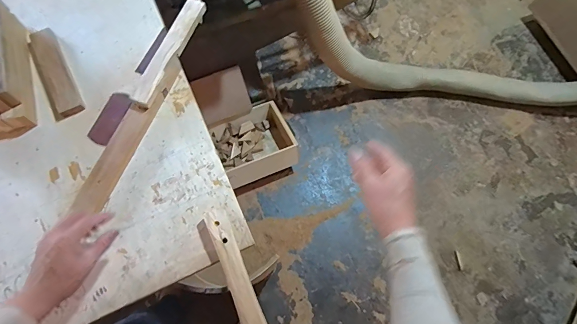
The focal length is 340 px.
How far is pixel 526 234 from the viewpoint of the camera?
165.5 centimetres

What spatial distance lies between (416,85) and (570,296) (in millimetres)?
1225

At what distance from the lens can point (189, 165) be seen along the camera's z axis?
701 millimetres

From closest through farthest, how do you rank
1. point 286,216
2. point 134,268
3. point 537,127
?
point 134,268, point 286,216, point 537,127

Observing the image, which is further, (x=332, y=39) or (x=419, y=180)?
(x=419, y=180)

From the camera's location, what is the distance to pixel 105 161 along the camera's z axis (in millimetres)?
678

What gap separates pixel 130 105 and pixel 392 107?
147.3 centimetres

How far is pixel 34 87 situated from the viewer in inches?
27.70

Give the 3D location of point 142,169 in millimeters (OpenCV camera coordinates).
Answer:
(-294, 15, 695)

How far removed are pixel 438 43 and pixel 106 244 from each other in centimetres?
206.0

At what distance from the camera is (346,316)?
150.1cm

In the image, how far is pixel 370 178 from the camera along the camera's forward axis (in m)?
0.52

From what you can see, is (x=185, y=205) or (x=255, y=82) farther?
(x=255, y=82)

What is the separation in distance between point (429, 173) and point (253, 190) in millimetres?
899

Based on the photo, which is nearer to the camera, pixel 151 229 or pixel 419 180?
pixel 151 229

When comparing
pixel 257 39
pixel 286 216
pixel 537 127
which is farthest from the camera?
pixel 537 127

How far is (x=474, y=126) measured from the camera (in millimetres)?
1855

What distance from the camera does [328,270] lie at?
1.57 metres

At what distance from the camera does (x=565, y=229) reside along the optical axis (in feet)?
5.54

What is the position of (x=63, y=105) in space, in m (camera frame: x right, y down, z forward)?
(-0.468, -0.118, 0.720)

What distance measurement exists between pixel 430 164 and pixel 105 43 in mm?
1540

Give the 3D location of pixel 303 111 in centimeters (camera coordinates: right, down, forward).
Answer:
(8.0, -27.1, 185.9)

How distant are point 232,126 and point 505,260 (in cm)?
142.9
